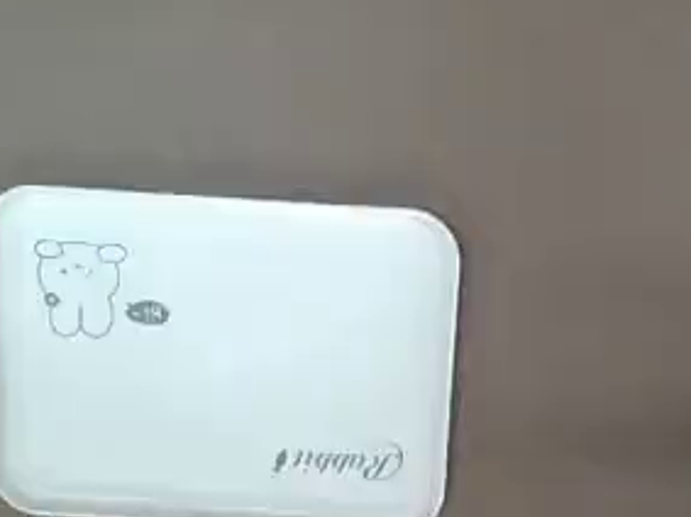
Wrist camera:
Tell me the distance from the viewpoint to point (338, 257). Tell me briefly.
Looks like 24.5 inches.
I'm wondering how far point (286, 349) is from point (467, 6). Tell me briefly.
It's about 9.8 inches.
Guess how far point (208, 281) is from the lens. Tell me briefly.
The camera is 25.0 inches from point (208, 281).
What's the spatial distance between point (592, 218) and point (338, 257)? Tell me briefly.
About 6.6 inches, straight-line.
